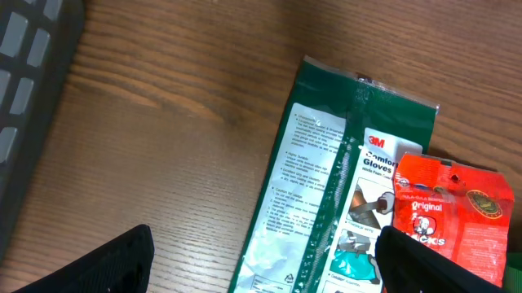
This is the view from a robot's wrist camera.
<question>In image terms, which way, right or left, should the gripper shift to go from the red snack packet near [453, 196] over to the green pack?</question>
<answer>left</answer>
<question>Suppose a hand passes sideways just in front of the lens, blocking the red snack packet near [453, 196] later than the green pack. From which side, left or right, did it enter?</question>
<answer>left</answer>
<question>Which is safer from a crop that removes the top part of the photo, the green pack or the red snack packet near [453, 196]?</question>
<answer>the red snack packet</answer>
